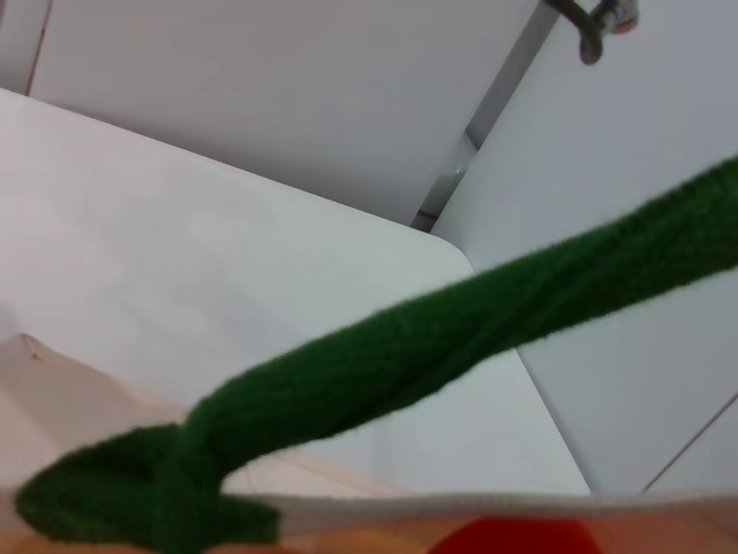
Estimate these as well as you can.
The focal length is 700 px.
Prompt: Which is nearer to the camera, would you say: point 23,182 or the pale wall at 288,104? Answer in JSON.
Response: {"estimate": "point 23,182"}

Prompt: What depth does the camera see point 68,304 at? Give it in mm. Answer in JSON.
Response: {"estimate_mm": 390}

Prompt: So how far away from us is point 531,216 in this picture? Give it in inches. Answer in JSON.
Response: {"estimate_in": 25.1}

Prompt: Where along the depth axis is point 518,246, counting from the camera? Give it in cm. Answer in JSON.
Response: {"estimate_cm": 64.4}

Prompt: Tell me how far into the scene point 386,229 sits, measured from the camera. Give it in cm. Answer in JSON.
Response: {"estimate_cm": 67.2}

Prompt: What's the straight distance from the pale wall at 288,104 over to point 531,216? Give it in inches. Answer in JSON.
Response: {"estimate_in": 9.8}

